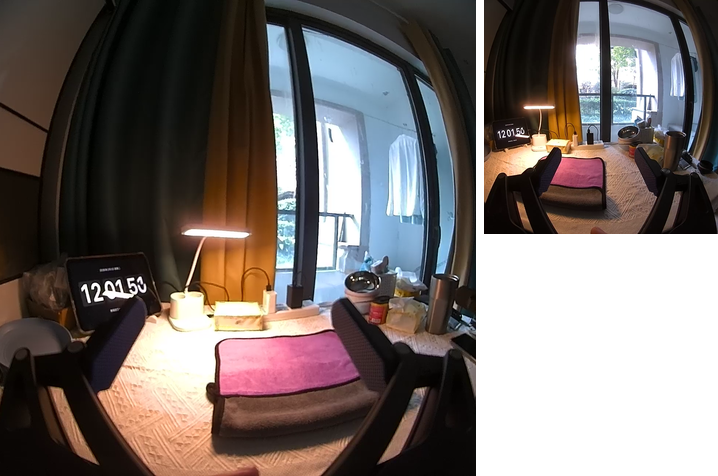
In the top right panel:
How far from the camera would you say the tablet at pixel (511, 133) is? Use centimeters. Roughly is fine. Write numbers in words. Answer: Fifty-two centimetres
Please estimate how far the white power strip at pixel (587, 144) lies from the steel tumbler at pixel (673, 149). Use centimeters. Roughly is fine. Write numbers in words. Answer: Forty-six centimetres
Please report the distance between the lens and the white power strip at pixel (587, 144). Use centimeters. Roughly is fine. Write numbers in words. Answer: Sixty-three centimetres
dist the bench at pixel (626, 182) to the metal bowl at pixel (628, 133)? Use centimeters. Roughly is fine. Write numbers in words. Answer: Thirty-two centimetres
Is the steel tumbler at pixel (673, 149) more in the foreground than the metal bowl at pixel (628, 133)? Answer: Yes
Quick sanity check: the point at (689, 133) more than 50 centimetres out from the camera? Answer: Yes
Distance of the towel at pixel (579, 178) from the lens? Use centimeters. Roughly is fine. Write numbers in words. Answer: Thirty-five centimetres
